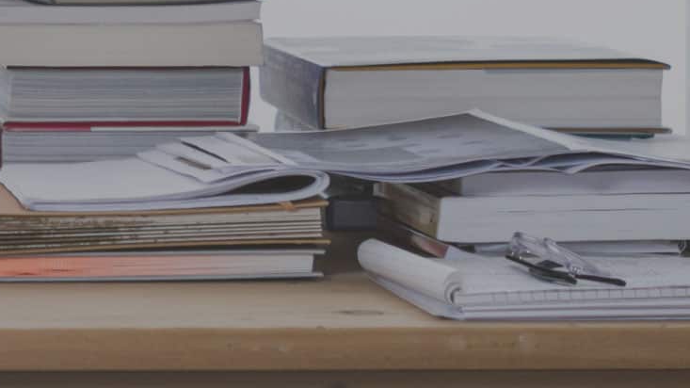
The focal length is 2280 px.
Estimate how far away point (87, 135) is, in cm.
181.1
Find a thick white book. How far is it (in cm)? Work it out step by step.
Location: (460, 83)
Edges: (260, 72), (661, 87)
Size in pixels = sqrt((661 - 260)^2 + (87 - 72)^2) = 401 px
True size ≈ 31.9 cm
Depth = focal length * true size / size in pixels = 2280 * 31.9 / 401 = 181.4 cm
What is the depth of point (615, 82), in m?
1.801
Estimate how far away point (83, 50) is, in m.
1.779
